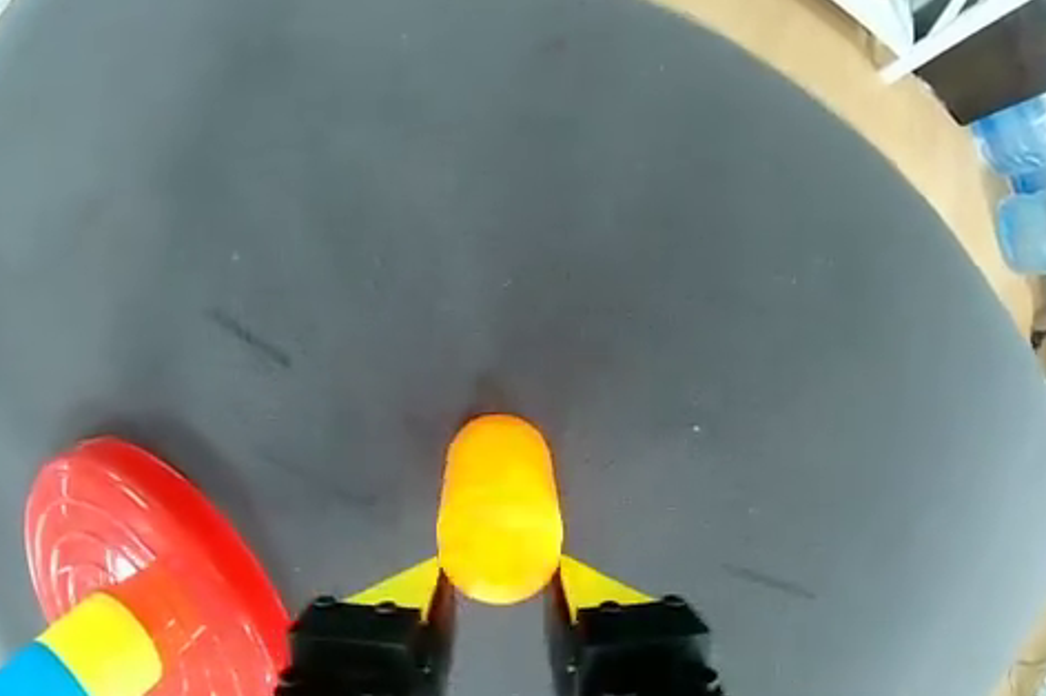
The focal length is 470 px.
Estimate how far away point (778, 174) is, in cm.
14.7
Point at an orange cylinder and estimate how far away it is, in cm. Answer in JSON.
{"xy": [501, 517], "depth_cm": 10.9}
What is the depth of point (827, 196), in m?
0.148
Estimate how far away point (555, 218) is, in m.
0.148
